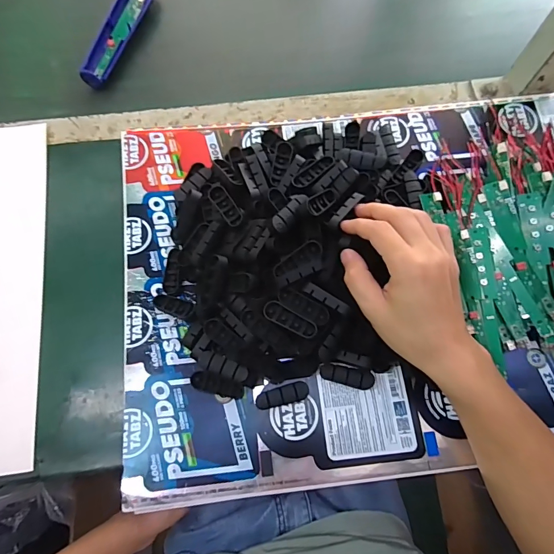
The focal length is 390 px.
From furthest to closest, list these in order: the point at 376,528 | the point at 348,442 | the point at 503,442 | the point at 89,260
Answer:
the point at 376,528 > the point at 89,260 > the point at 348,442 > the point at 503,442

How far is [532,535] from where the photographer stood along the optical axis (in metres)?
0.306

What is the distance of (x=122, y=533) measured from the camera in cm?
37.8

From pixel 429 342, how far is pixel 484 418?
0.073m

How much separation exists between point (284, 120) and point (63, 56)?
0.315 meters

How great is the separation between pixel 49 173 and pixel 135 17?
0.236 m

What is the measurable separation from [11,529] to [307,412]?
0.648m

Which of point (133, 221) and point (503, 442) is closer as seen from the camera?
point (503, 442)

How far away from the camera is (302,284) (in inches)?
13.65

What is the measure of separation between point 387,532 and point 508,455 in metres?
0.248

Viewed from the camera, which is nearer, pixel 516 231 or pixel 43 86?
pixel 516 231

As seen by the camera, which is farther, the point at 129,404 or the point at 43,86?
the point at 43,86

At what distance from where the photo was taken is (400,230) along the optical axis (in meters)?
0.325

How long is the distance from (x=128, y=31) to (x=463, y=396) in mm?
554

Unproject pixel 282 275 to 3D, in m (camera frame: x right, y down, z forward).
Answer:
(0.005, -0.001, 0.342)

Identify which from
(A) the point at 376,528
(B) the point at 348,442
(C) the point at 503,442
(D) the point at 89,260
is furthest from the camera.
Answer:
(A) the point at 376,528

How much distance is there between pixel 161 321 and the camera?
0.379 meters

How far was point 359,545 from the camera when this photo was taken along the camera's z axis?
1.421 ft

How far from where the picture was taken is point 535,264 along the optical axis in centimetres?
36.9

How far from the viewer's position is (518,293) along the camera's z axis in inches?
14.36

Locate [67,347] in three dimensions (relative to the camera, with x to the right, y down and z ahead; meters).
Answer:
(-0.202, 0.068, 0.376)

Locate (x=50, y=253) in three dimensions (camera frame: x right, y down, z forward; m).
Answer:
(-0.237, -0.024, 0.411)

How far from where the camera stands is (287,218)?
35.4cm
